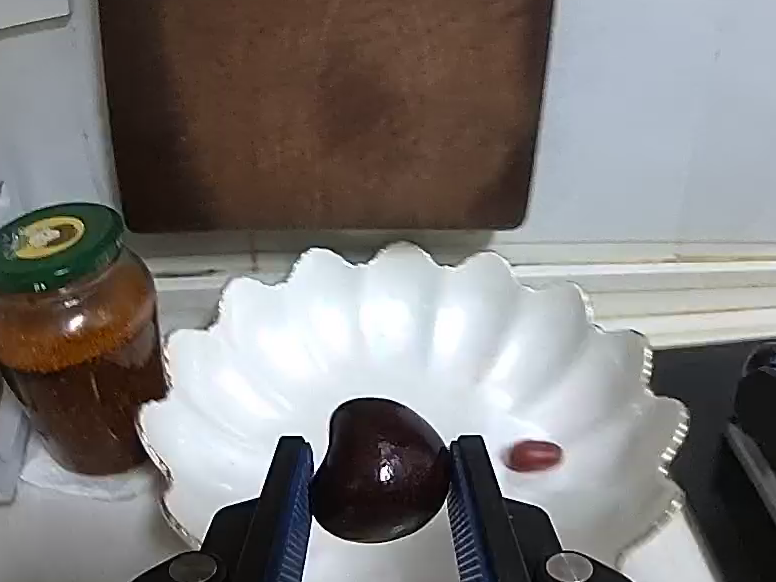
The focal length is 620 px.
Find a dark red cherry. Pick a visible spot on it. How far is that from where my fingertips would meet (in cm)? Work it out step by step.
Where the fingertips would meet: pixel (378, 457), depth ≈ 13.1 cm
Dark red cherry: pixel (380, 471), depth ≈ 11.4 cm
Ahead = object depth − fingertip depth = 11.4 − 13.1 = -1.7 cm
Right of the fingertips ≈ 0.0 cm
Down from the fingertips ≈ -0.2 cm
Total distance = √(ahead² + right² + down²) = √((-1.7)² + 0.0² + (-0.2)²) = 1.7 cm
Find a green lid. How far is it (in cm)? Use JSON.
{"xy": [53, 249], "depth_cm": 27.4}
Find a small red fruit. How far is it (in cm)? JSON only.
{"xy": [532, 455], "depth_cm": 33.4}
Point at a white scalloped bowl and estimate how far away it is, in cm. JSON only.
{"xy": [285, 346], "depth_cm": 38.9}
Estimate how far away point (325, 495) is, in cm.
11.5
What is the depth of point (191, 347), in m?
0.340
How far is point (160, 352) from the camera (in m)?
0.331
